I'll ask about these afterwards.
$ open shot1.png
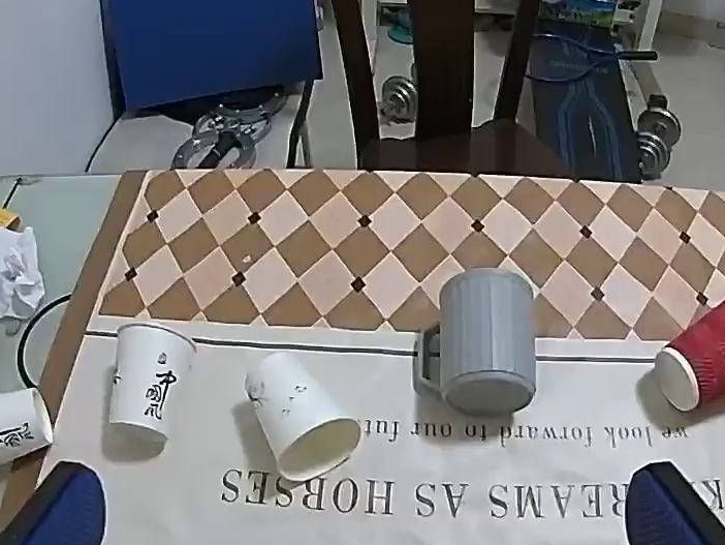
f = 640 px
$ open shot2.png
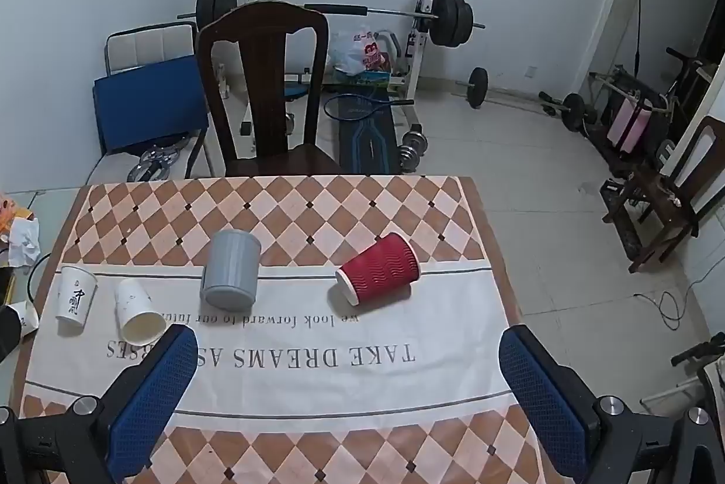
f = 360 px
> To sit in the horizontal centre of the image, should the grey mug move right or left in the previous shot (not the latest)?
left
